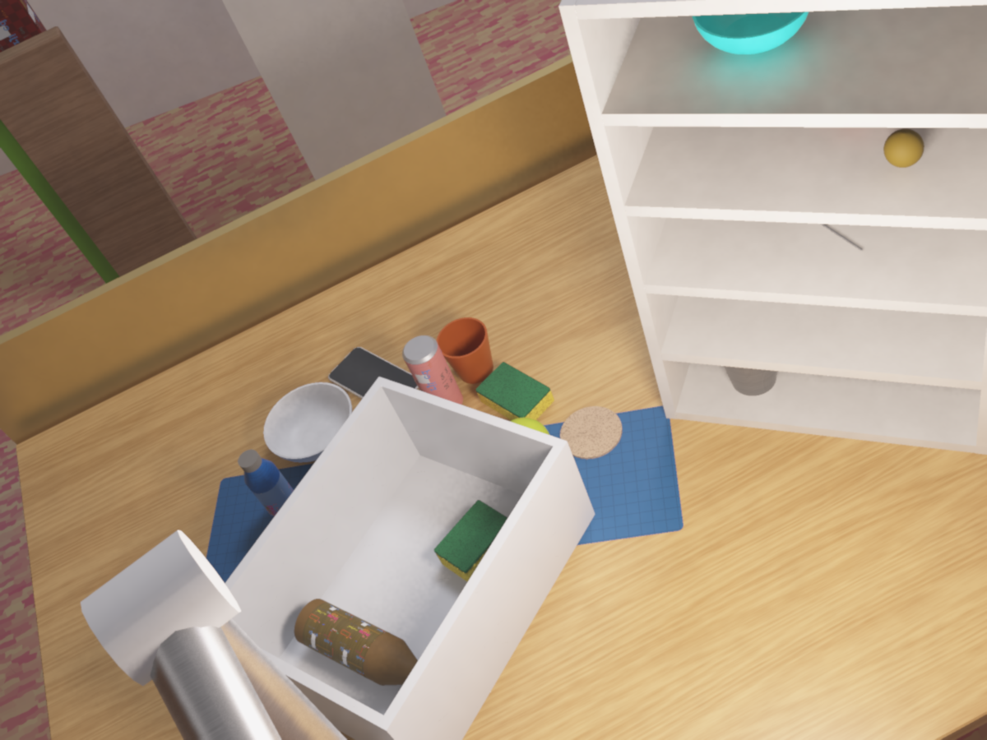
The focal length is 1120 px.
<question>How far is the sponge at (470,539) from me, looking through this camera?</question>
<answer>Along the camera's viewing axis, the sponge at (470,539) is 1.47 m out.</answer>
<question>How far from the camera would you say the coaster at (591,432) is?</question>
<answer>The estimated depth of the coaster at (591,432) from the camera is 1.57 m.</answer>
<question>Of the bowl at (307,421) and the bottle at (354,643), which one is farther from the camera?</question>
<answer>Of the bottle at (354,643) and the bowl at (307,421), the one sitting further away is the bowl.</answer>
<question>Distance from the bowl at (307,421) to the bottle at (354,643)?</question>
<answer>A straight line from the bottle at (354,643) to the bowl at (307,421) would be 0.44 m long.</answer>
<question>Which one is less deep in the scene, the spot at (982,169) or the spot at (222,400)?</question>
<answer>Of the spot at (982,169) and the spot at (222,400), the lower depth value goes to the spot at (982,169).</answer>
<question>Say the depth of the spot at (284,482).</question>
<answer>The z-distance from the camera to the spot at (284,482) is 1.59 m.</answer>
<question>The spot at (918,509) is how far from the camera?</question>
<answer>The range from the camera to the spot at (918,509) is 1.37 m.</answer>
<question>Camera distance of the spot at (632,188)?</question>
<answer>In this image, the depth of the spot at (632,188) is roughly 1.26 m.</answer>
